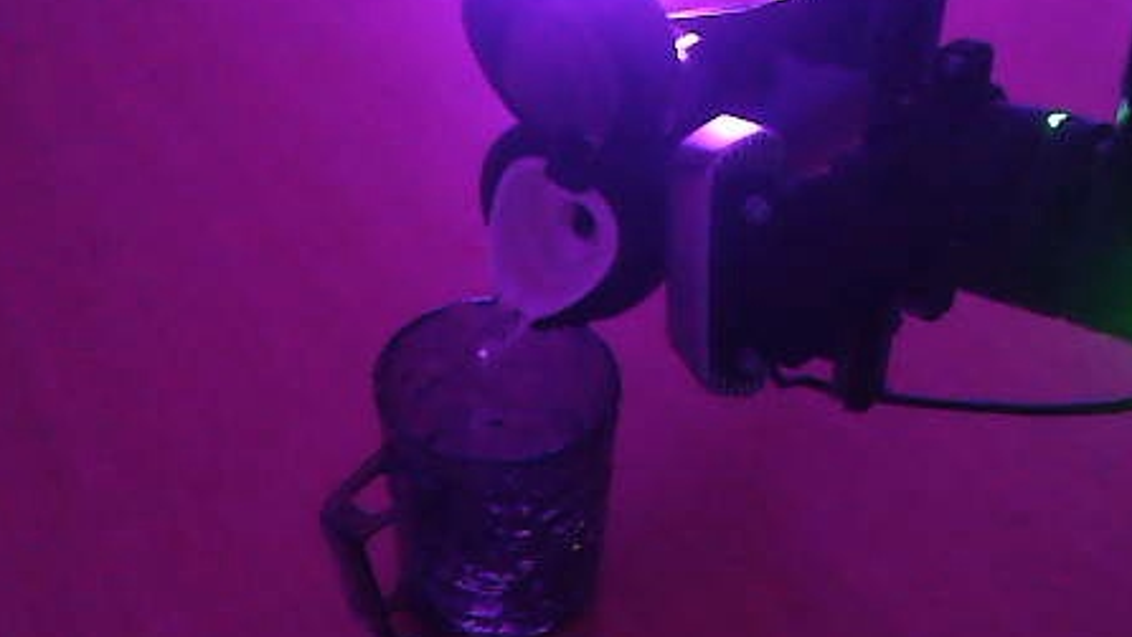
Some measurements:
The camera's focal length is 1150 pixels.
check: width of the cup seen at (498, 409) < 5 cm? No
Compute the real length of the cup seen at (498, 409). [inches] That's around 4.6 in.
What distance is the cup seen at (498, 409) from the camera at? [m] Maybe 0.412 m.
